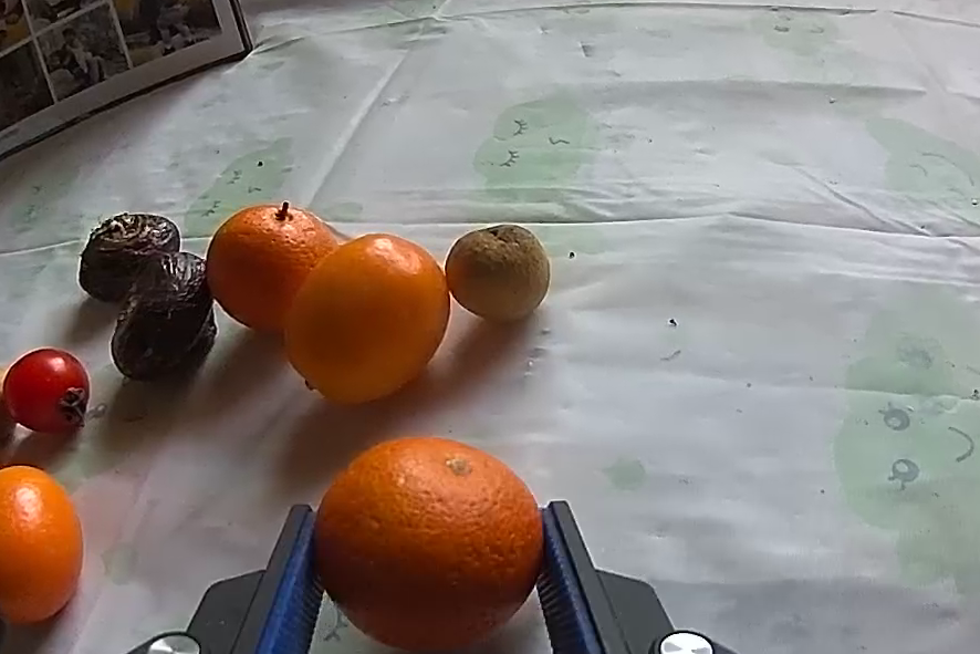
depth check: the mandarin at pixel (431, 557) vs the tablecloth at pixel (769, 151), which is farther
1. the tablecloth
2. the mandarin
1

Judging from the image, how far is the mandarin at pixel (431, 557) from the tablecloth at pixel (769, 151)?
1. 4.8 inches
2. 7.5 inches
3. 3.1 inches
2

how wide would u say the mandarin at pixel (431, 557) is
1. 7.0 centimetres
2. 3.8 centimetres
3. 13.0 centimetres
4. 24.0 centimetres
2

